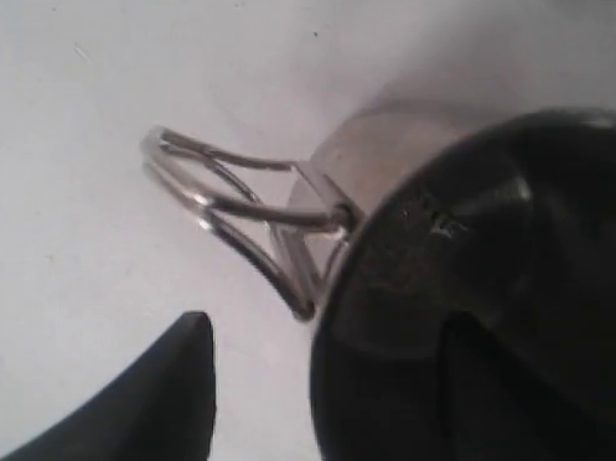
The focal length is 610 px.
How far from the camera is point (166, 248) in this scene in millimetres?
164

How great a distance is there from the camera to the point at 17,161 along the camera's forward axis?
153 millimetres

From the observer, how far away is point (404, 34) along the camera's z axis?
16.0cm

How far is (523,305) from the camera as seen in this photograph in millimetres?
168

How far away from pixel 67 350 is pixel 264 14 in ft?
0.33

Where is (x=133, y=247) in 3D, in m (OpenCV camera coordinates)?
(-0.046, 0.004, 0.162)

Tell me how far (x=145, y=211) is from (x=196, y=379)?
0.07 metres

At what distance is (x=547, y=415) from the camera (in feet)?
0.27

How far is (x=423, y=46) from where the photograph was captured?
0.530 ft

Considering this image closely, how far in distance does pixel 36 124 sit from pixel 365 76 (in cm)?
8.4

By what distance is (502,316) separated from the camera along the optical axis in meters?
0.17

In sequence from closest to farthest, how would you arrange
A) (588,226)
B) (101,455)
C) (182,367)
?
(101,455) → (182,367) → (588,226)

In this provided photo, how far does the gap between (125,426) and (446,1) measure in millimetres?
132

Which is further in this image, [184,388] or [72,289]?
[72,289]

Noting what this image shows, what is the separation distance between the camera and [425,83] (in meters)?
0.16

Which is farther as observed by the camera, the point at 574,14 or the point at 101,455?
the point at 574,14

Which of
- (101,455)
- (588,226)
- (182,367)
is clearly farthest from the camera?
(588,226)

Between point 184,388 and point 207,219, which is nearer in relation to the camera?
point 184,388

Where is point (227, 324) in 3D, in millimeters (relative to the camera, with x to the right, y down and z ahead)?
(-22, 26, 171)

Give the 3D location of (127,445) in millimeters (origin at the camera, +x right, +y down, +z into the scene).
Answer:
(-22, 26, 76)

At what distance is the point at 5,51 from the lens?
14.7 cm

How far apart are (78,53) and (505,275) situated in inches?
4.99

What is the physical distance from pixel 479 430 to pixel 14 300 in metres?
0.12
